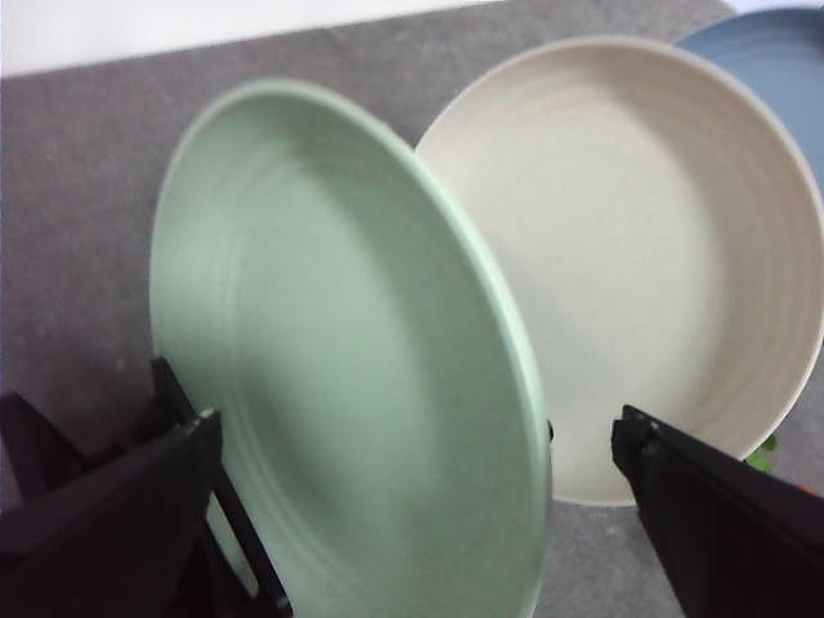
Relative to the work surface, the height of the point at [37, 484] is 69 millimetres.
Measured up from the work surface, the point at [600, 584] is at 0 millimetres.
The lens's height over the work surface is 292 millimetres.
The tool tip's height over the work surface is 171 millimetres.
